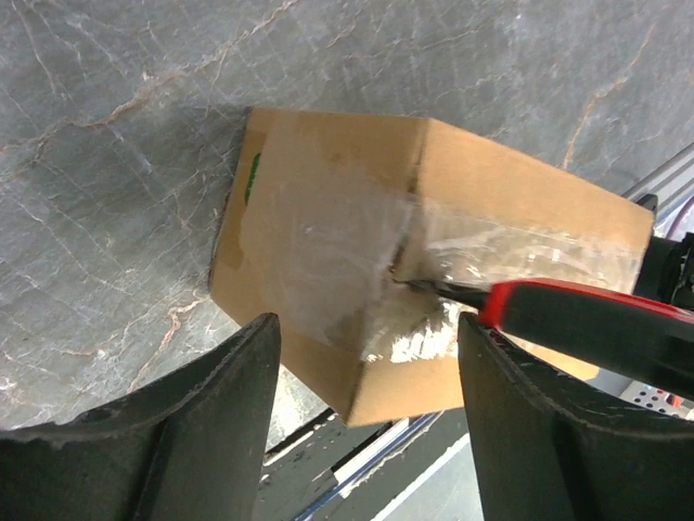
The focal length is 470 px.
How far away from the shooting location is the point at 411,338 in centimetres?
14.4

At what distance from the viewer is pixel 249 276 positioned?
7.73 inches

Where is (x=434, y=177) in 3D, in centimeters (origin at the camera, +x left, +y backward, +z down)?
(-2.5, -13.4, -2.4)

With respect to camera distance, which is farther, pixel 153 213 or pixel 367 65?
pixel 367 65

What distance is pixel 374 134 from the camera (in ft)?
0.471

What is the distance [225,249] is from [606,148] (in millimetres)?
373

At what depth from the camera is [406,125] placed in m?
0.135

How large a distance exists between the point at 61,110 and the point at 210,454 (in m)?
0.154

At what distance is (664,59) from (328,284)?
1.572 ft

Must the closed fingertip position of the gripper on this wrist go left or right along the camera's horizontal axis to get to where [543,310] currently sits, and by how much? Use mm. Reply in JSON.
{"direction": "right", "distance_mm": 42}

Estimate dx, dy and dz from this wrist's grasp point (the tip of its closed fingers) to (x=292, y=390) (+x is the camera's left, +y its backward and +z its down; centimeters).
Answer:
(3.9, -13.3, 5.8)

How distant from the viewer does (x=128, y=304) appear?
0.696 ft

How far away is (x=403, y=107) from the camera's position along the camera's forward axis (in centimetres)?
27.1

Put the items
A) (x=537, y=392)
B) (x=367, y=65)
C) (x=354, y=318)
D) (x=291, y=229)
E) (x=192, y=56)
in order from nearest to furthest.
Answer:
(x=537, y=392) < (x=354, y=318) < (x=291, y=229) < (x=192, y=56) < (x=367, y=65)

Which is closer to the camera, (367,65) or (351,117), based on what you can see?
(351,117)

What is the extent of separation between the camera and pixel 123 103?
18.9 centimetres

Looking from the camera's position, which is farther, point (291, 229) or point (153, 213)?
point (153, 213)

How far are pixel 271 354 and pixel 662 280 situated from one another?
16.03 inches

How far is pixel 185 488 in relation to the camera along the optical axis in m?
0.073

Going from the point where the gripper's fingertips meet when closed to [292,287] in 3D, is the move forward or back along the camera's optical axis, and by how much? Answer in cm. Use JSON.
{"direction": "forward", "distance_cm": 1.8}

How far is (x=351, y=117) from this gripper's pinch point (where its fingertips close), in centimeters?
6.6

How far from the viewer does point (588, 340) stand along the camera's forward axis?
0.349 ft

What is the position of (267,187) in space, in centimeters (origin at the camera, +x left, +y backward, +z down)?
(3.2, -19.3, -3.0)

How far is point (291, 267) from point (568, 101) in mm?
309

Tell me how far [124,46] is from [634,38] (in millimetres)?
421

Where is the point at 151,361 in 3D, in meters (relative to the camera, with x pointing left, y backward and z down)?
(0.092, -0.226, 0.048)

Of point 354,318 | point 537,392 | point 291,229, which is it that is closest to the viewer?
point 537,392
